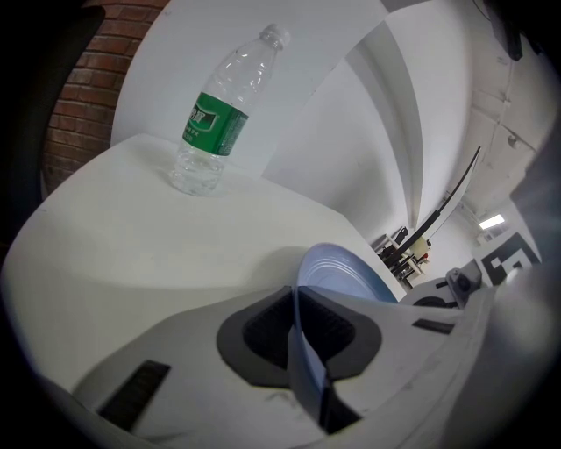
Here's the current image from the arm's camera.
closer to viewer the point at 286,283 vs the bottle: the bottle
spatial distance the point at 180,266 to the point at 372,150: 100.7 cm
